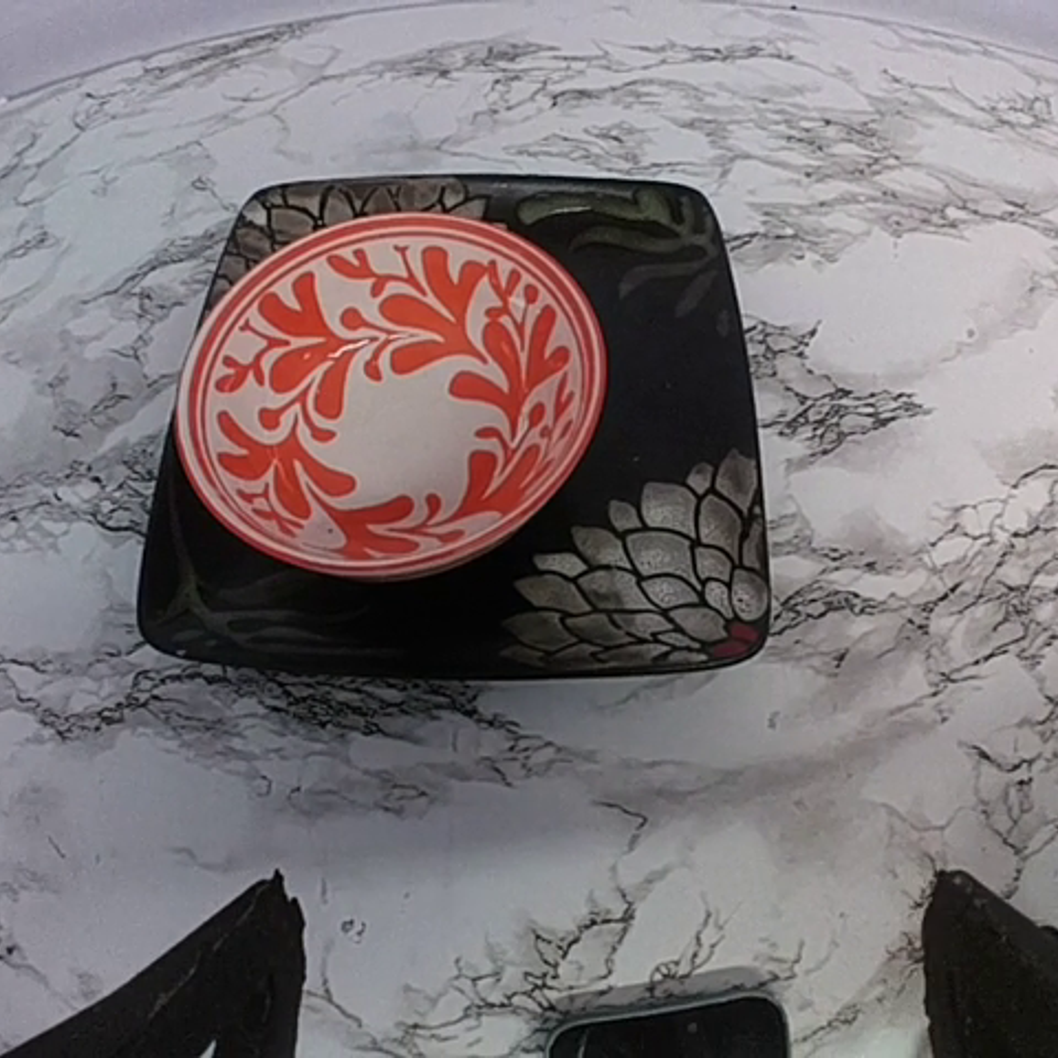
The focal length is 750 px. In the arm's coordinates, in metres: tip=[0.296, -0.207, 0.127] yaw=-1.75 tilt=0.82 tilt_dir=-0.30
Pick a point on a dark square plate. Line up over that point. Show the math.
Dark square plate: pixel (638, 574)
Where the gripper would land: (562, 876)
Offset right in the image: about 0.022 m
Offset up in the image: about 0.090 m
Image right, in the arm's axes = (cos(yaw), sin(yaw)) = (cos(-1.75), sin(-1.75)) = (-0.178, -0.984)
Image up, in the arm's axes = (-sin(yaw), cos(yaw)) = (0.984, -0.178)
Move = offset right * image right + offset up * image up = 0.022 * (-0.178, -0.984) + 0.090 * (0.984, -0.178) = (0.085, -0.038) m
New position = tip + move = (0.296, -0.207) + (0.085, -0.038) = (0.381, -0.245) m
Length of the move = sqrt(0.085^2 + (-0.038)^2) = 0.093 m
Lined up before moving (within 0.02 m)? 0.093 >= 0.02, so no
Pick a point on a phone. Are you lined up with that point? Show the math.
Phone: pixel (739, 1026)
Where the gripper would land: (562, 876)
Offset right in the image: about 0.050 m
Offset up in the image: about -0.047 m
Image right, in the arm's axes = (cos(yaw), sin(yaw)) = (cos(-1.75), sin(-1.75)) = (-0.178, -0.984)
Image up, in the arm's axes = (-sin(yaw), cos(yaw)) = (0.984, -0.178)
Move = offset right * image right + offset up * image up = 0.050 * (-0.178, -0.984) + (-0.047) * (0.984, -0.178) = (-0.055, -0.041) m
New position = tip + move = (0.296, -0.207) + (-0.055, -0.041) = (0.241, -0.248) m
Length of the move = sqrt((-0.055)^2 + (-0.041)^2) = 0.069 m
Lined up (within 0.02 m)? 0.069 >= 0.02, so no
